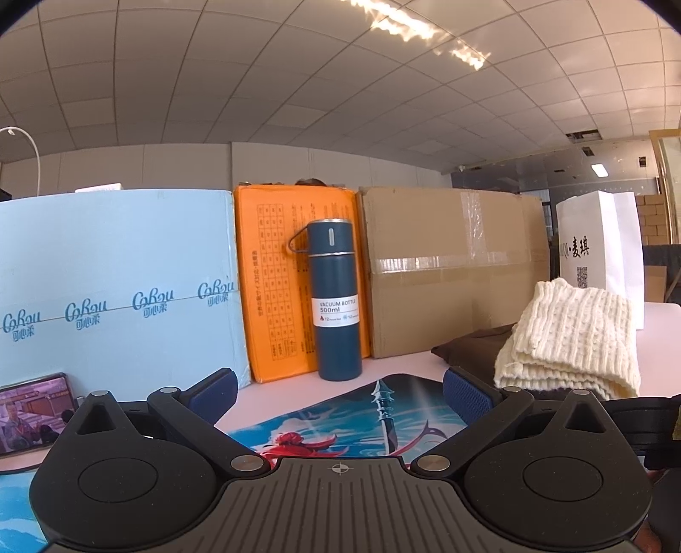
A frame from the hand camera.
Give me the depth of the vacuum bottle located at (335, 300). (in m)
0.420

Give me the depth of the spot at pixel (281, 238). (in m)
0.447

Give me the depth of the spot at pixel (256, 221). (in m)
0.427

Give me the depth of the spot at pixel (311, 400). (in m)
0.369

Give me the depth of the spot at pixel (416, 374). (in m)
0.424

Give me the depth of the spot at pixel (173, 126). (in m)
2.910

